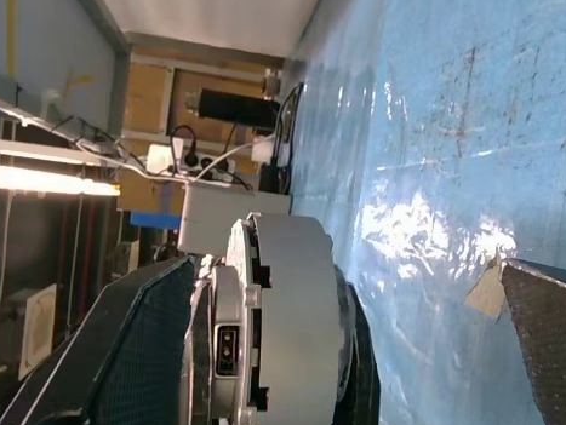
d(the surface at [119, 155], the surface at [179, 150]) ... 13.1 centimeters
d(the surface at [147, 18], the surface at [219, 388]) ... 99.8 centimeters
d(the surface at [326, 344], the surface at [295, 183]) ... 66.0 centimeters
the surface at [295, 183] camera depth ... 77.3 centimeters
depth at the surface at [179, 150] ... 105.6 centimeters
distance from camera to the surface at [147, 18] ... 98.3 centimeters
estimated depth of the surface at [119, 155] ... 104.9 centimeters
